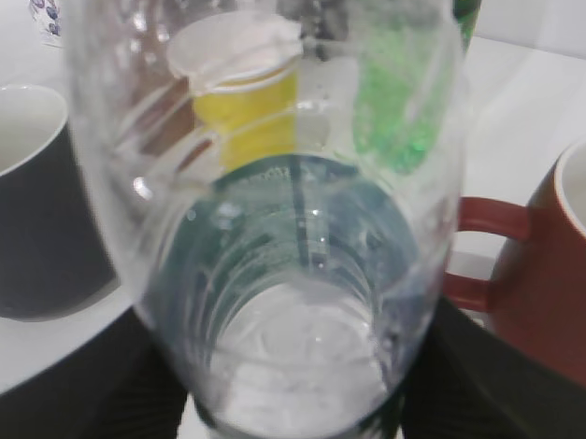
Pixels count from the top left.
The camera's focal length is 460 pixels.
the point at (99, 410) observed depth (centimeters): 6.2
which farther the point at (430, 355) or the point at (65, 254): point at (65, 254)
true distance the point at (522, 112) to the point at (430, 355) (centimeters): 28.5
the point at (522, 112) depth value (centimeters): 31.5
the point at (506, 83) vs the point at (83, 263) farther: point at (506, 83)
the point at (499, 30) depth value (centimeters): 36.4
